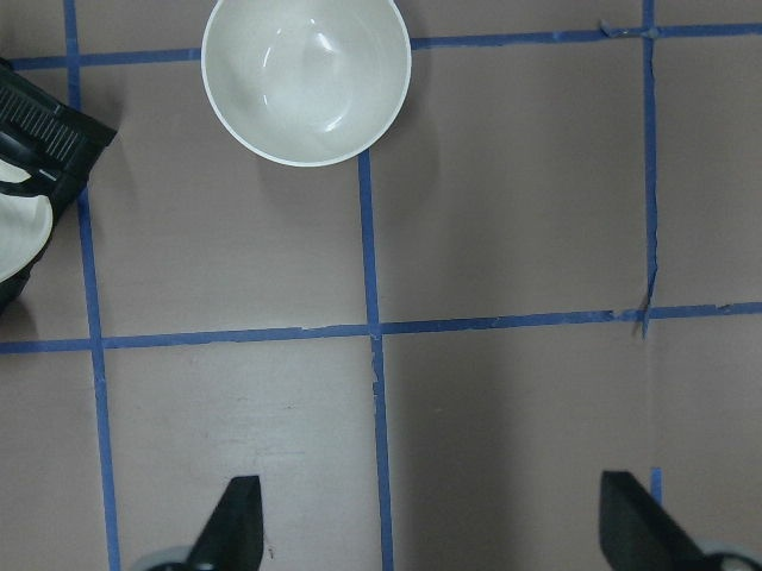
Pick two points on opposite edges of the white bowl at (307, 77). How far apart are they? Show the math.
Actual span ~ 14.5 cm
Edge pixels: (204, 83), (408, 83)
Span in pixels = 408 - 204 = 204 px
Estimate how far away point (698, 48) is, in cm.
46.2
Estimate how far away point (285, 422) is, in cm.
47.9
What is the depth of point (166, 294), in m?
0.471
